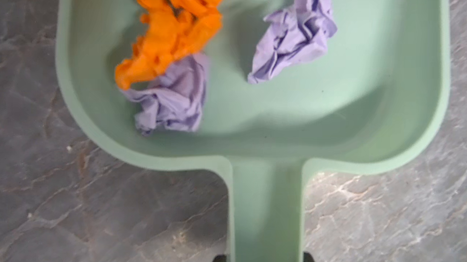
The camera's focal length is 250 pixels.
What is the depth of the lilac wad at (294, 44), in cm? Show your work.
True size ≈ 2.5 cm
Edge pixels: (266, 16), (311, 60)
Size in pixels = √((311 − 266)² + (60 − 16)²) = 63 px
Depth = focal length × true size ÷ size in pixels = 250 × 2.5 ÷ 63 = 9.9 cm
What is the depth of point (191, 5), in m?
0.092
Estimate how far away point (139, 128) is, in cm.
9.9
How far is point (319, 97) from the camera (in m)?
0.118
